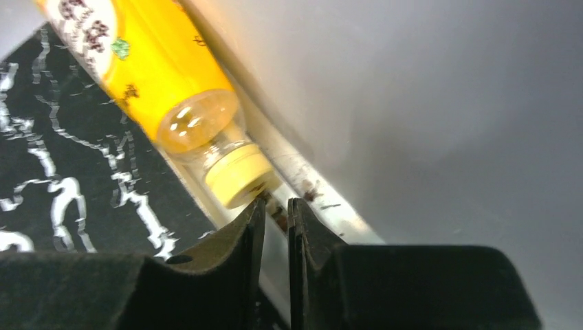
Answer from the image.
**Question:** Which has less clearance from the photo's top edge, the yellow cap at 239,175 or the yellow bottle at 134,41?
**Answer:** the yellow bottle

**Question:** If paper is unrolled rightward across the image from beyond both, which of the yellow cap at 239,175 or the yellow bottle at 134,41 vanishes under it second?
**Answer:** the yellow cap

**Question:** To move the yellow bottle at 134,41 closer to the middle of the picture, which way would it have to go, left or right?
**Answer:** right

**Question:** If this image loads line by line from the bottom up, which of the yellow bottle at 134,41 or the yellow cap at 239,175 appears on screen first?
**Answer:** the yellow cap

